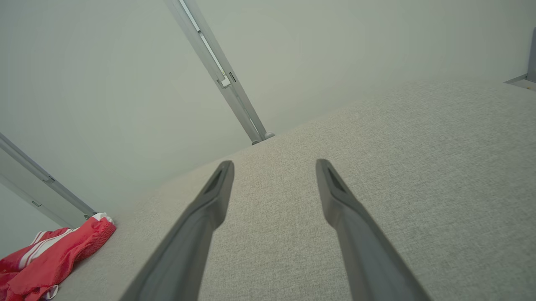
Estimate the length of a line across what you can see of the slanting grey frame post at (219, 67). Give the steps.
Real size ≈ 7.5 cm
Edge pixels: (209, 73), (228, 62)
Size in the image = sqrt((228 - 209)^2 + (73 - 62)^2) = 22 px
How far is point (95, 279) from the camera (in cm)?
34.2
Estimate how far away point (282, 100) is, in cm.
75.5
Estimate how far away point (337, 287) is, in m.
0.181
